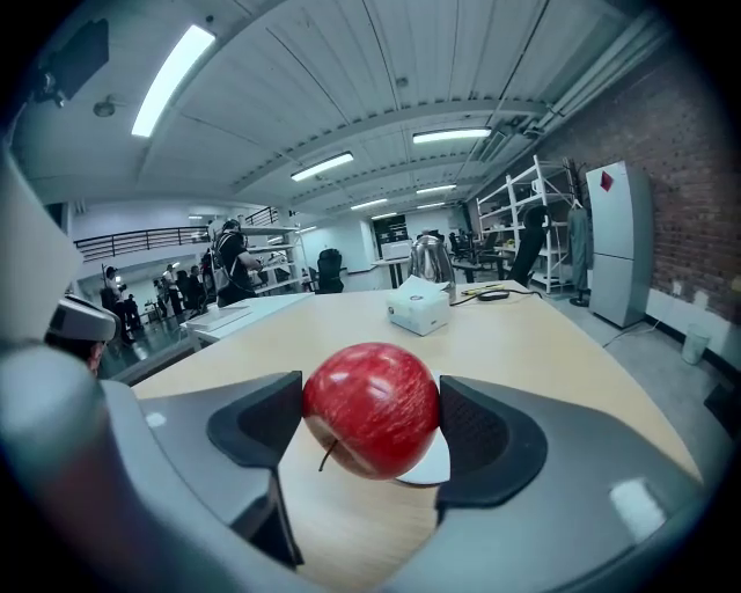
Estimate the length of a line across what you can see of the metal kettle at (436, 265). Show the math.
Real span ≈ 16.2 cm
Opposite edges: (411, 248), (454, 277)
Span in pixels = √((454 − 411)² + (277 − 248)²) = 52 px
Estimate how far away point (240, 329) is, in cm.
58.8
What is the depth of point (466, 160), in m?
3.183
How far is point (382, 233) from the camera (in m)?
5.359
